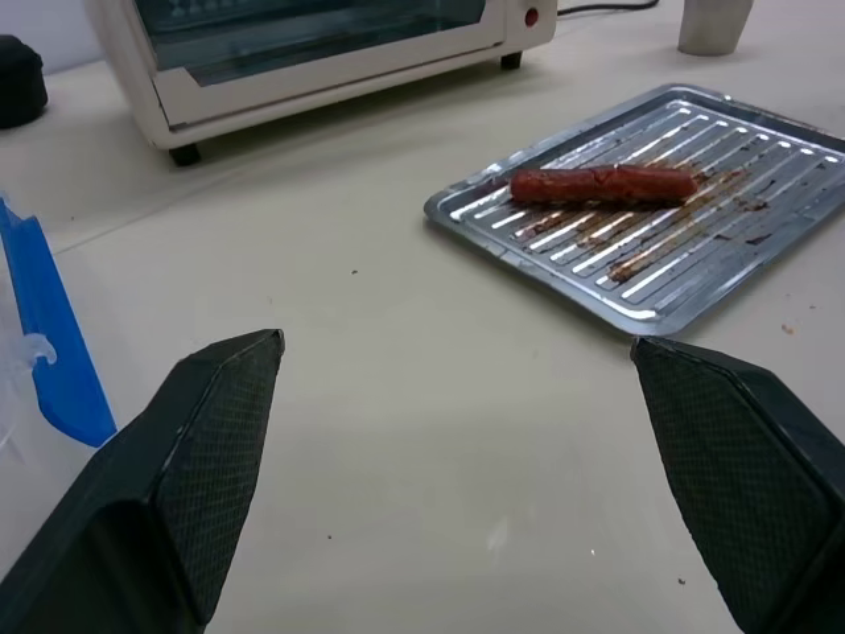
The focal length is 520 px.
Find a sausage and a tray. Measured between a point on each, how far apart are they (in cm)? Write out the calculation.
Sausage: pixel (626, 184), depth ≈ 25.7 cm
Tray: pixel (643, 270), depth ≈ 22.5 cm
Difference in the image plane ≈ 4.6 cm
Depth difference = 25.7 - 22.5 = 3.2 cm
Straight-line distance = √(difference in the image plane² + depth difference²) = √(4.6² + 3.2²) = 5.6 cm
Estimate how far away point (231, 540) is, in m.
0.076
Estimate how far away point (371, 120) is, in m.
0.392
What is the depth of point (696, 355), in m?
0.083
